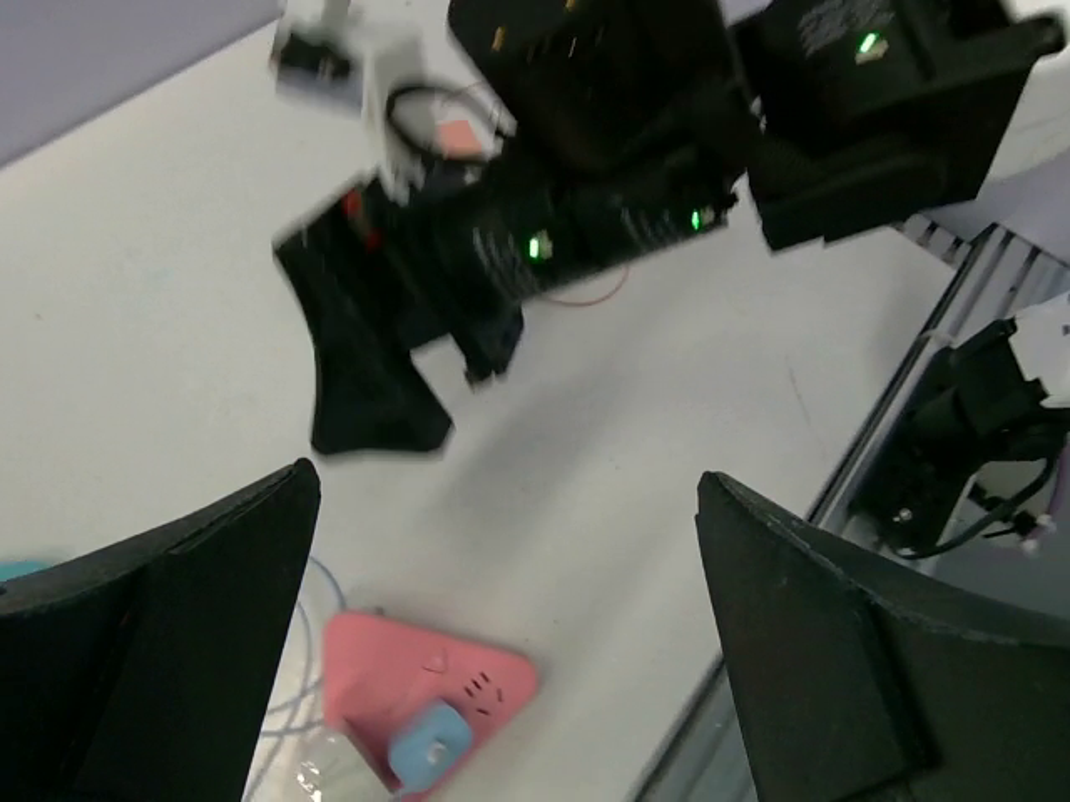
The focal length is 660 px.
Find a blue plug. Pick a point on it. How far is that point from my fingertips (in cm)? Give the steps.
Where the fingertips would meet: pixel (506, 483), depth: about 14.9 cm
Blue plug: pixel (428, 747), depth: about 34.6 cm
Forward = object depth - fingertip depth = 34.6 - 14.9 = 19.7 cm
Right of the fingertips: about -4.9 cm
Down from the fingertips: about 16.5 cm
Straight-line distance = sqrt(forward^2 + right^2 + down^2) = sqrt(19.7^2 + (-4.9)^2 + 16.5^2) = 26.2 cm
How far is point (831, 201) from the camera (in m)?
0.201
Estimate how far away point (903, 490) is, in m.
0.518
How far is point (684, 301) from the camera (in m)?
0.588
